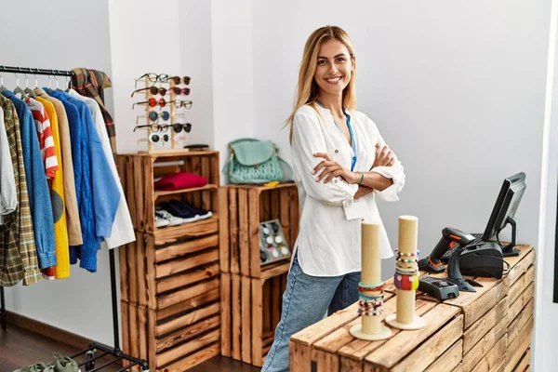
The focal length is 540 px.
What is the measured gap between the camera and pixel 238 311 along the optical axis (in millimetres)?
3160

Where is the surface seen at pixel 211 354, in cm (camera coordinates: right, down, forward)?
(-40, 101, 324)

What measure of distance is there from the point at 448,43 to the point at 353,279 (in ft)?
4.30

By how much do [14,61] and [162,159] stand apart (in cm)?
130

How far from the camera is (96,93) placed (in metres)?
2.77

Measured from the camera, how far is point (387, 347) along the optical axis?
1403 millimetres

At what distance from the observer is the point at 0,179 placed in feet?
7.41

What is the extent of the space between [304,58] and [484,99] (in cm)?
98

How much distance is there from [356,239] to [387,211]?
84 cm

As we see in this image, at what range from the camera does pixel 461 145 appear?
2713mm

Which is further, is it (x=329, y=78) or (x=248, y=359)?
(x=248, y=359)

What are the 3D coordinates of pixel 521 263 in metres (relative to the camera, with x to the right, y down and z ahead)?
(1.05, 0.34, 2.35)

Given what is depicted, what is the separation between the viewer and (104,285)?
324 cm

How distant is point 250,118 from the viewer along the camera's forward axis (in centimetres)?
347

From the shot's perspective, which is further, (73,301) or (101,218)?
(73,301)

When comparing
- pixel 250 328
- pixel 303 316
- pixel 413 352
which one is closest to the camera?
pixel 413 352

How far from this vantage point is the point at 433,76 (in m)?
2.76

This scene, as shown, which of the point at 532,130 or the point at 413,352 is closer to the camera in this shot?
the point at 413,352

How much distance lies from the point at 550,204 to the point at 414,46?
1.03m

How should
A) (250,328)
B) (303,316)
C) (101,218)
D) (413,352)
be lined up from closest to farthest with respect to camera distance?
(413,352)
(303,316)
(101,218)
(250,328)

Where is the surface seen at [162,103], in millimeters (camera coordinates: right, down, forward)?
(-647, -456, 3004)

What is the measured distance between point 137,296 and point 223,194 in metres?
0.74

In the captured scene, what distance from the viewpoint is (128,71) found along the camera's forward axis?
305 centimetres
